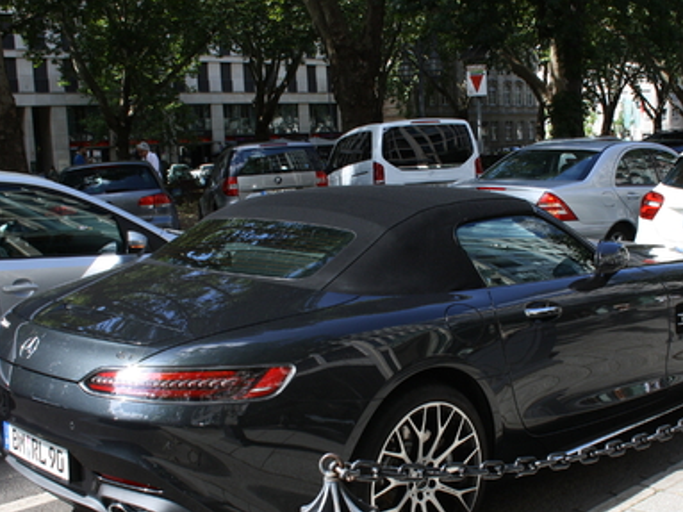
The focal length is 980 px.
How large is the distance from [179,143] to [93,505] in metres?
63.3

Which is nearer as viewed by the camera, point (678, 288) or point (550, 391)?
point (550, 391)

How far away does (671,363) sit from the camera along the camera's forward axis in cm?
499

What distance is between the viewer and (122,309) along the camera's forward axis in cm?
386

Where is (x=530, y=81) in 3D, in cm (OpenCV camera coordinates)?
(643, -594, 3309)

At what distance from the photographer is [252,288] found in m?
3.86

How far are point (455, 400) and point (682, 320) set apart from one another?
1.85 metres

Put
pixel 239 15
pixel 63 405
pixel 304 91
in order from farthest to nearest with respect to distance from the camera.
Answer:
pixel 304 91 > pixel 239 15 > pixel 63 405

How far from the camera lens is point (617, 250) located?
4724 millimetres

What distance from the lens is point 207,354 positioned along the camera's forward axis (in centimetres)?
333

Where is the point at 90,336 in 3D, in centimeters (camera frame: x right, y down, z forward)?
(-91, 29, 364)

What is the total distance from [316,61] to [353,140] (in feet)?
214

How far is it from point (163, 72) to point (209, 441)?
148 ft

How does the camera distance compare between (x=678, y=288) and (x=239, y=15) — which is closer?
(x=678, y=288)

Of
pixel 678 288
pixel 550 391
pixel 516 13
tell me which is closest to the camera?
pixel 550 391

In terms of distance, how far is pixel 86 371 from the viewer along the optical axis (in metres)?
3.50

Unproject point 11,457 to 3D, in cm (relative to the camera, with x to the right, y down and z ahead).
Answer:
(-130, 80, 395)

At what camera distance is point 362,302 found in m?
3.76

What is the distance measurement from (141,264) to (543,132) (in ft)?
84.8

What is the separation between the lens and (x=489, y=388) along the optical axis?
397cm

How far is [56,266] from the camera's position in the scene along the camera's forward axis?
238 inches

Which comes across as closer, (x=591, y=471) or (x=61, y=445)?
(x=61, y=445)

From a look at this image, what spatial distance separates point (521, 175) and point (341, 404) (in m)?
8.65
